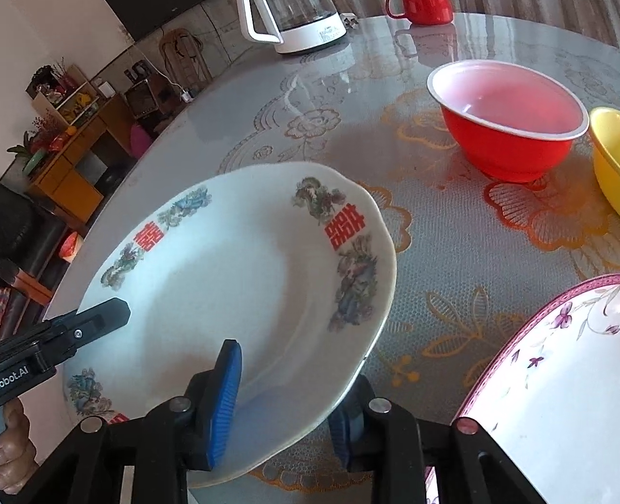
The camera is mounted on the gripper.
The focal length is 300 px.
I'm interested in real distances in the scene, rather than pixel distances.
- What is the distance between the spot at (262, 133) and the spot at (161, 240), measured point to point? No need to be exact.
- Approximately 17 cm.
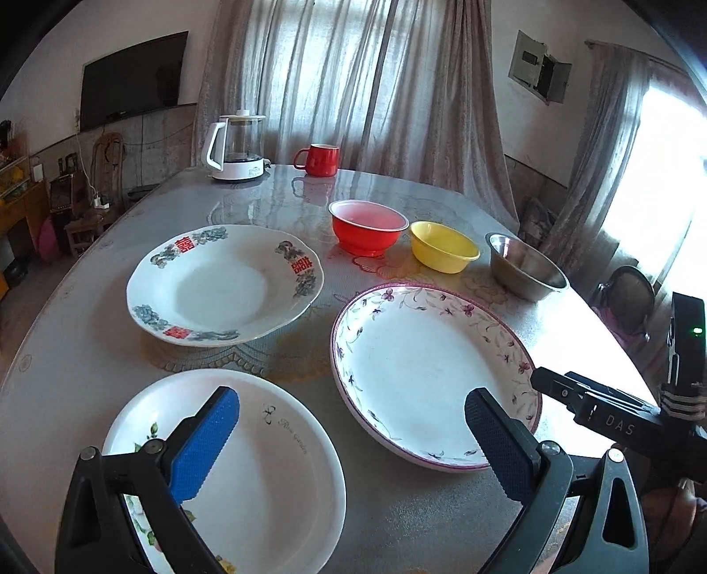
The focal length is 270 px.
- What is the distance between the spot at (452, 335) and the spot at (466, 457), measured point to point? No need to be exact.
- Approximately 13 cm.
